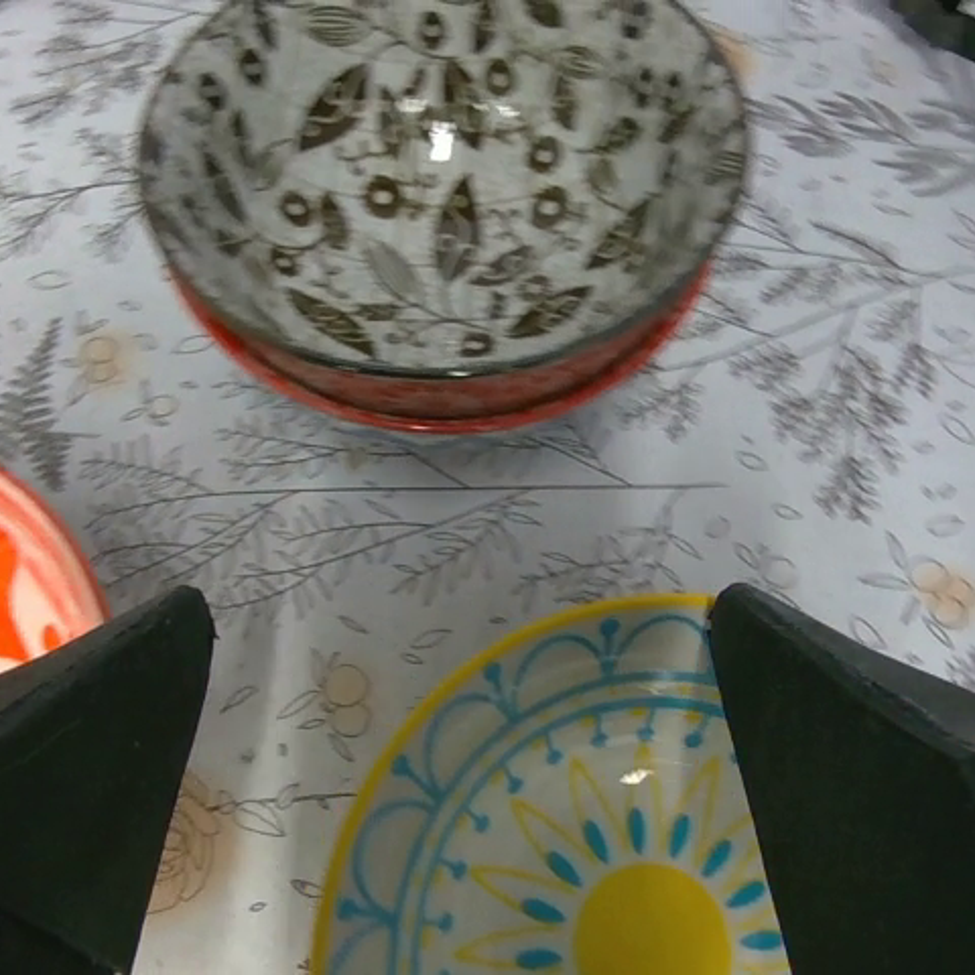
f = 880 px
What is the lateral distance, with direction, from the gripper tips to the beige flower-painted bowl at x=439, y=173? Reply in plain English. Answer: 0.5 cm left, roughly.
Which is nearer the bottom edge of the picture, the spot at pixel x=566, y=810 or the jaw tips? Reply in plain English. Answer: The spot at pixel x=566, y=810 is nearer the bottom of the picture than the jaw tips.
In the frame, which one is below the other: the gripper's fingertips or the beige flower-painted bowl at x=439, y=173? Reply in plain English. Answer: The gripper's fingertips appear below the beige flower-painted bowl at x=439, y=173 in the frame.
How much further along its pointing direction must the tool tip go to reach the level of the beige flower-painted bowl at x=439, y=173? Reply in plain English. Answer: It's 12.1 cm.
